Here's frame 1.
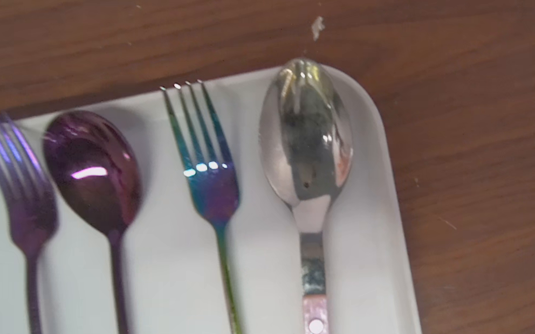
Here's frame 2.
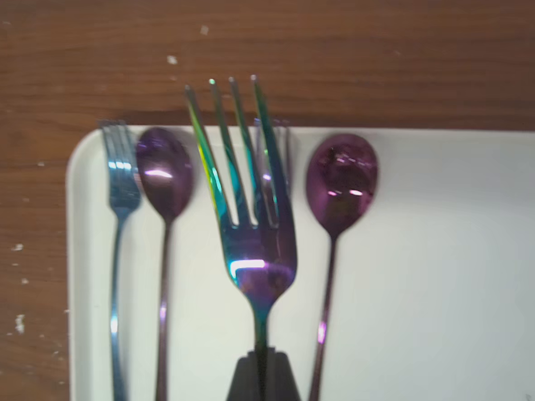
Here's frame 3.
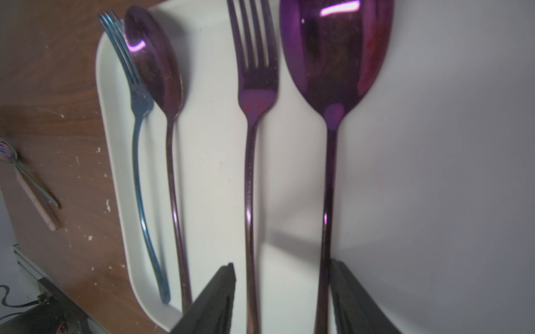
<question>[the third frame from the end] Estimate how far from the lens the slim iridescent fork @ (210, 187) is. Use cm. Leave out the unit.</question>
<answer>17.6</answer>
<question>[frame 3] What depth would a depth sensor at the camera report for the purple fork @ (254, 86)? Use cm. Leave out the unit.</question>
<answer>9.2</answer>
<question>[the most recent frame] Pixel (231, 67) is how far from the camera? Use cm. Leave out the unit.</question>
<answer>10.3</answer>
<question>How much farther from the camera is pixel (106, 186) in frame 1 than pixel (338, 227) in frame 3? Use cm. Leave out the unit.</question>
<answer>8.2</answer>
